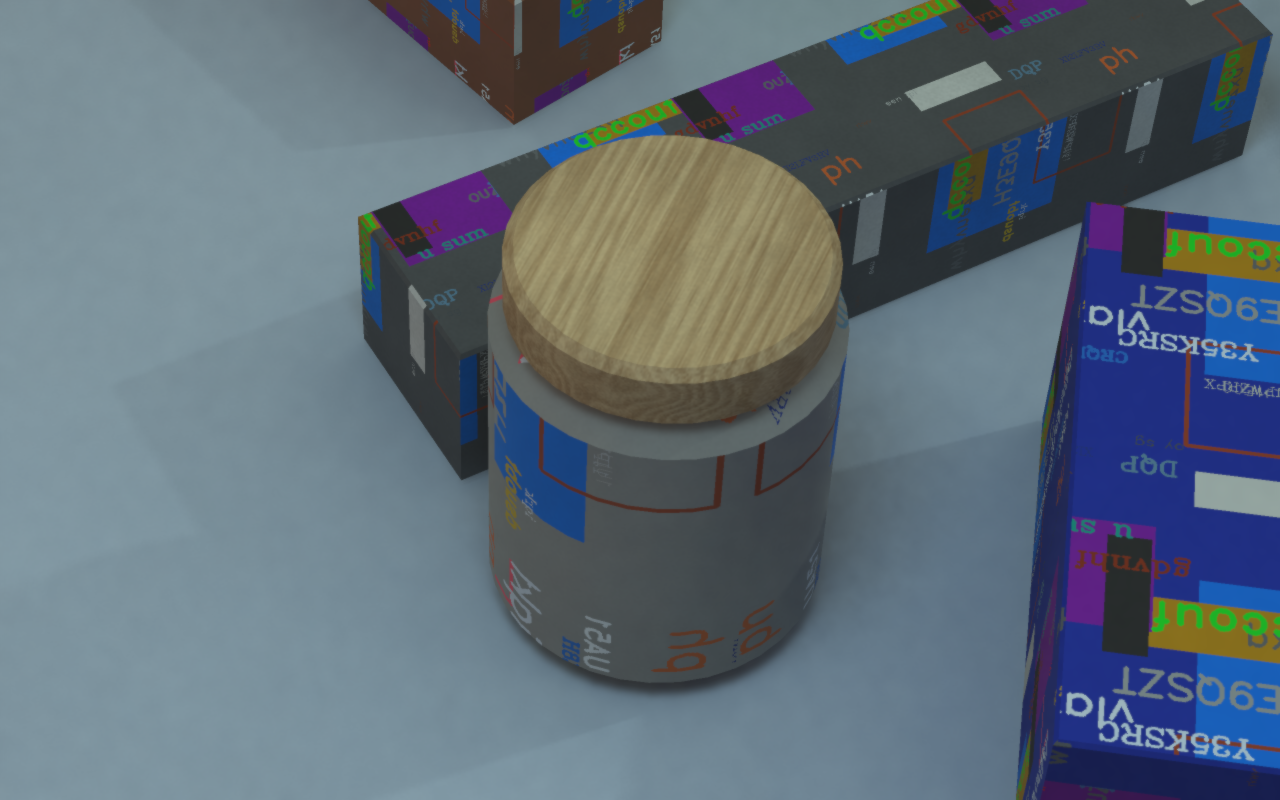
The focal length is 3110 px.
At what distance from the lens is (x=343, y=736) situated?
2.015ft

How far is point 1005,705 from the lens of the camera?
624mm

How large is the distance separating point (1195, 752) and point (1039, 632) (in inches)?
2.79

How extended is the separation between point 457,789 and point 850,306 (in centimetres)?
15.0

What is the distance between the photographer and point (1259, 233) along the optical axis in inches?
24.31

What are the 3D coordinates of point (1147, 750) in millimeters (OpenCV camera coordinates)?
(87, 60, 536)

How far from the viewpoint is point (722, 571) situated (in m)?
0.594

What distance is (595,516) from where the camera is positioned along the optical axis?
582 mm

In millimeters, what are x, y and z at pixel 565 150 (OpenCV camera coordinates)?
(-16, -54, 666)

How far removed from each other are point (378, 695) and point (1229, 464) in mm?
174

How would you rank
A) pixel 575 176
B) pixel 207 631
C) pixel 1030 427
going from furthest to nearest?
pixel 1030 427
pixel 207 631
pixel 575 176

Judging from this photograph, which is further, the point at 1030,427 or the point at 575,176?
the point at 1030,427

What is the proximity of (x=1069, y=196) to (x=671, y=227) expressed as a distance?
0.157m

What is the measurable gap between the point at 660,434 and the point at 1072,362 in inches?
3.60

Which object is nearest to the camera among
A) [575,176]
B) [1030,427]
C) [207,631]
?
[575,176]

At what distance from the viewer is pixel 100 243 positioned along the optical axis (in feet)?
2.292

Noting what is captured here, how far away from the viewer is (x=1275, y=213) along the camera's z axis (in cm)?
71.7

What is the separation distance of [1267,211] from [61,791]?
0.306 m

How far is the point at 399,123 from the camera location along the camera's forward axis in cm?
72.7

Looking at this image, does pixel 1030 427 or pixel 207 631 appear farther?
pixel 1030 427

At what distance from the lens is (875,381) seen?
0.680 m

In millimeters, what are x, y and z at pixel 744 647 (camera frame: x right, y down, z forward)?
(21, 49, 617)
